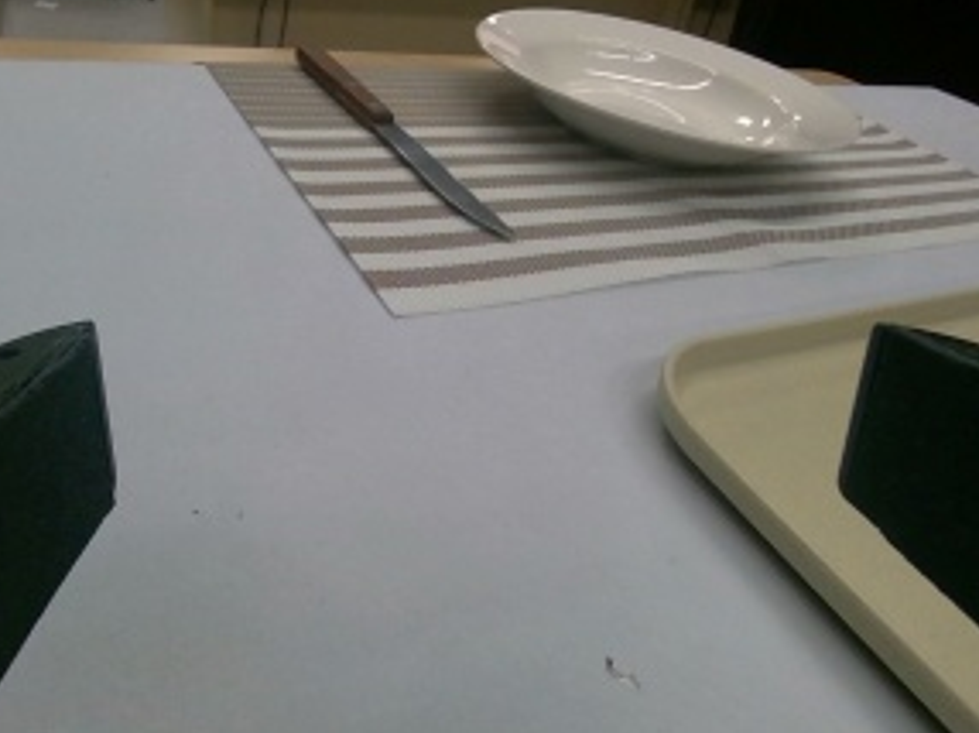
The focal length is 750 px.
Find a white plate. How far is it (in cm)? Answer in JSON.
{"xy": [652, 87], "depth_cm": 46.8}
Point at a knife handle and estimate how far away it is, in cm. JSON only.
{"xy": [323, 70], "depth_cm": 40.2}
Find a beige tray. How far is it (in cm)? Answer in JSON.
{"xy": [758, 395], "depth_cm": 23.4}
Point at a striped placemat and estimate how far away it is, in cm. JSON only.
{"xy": [617, 220], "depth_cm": 32.9}
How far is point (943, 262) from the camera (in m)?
0.357
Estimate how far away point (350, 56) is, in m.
0.474
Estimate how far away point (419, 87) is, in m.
0.432
